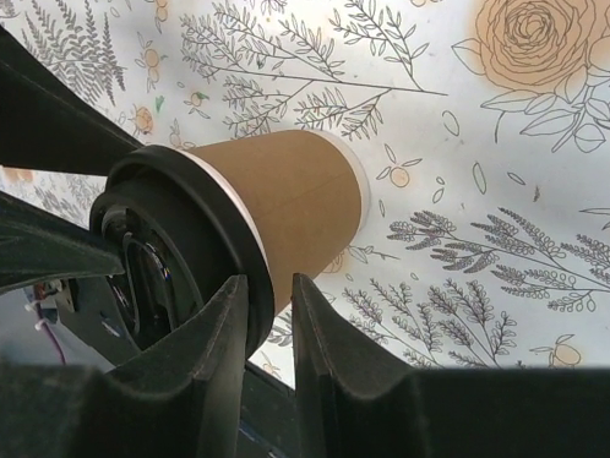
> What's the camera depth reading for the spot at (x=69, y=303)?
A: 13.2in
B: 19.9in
B
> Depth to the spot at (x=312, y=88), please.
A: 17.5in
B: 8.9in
B
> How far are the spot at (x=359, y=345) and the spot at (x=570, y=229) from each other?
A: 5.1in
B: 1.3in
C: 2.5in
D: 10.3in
A
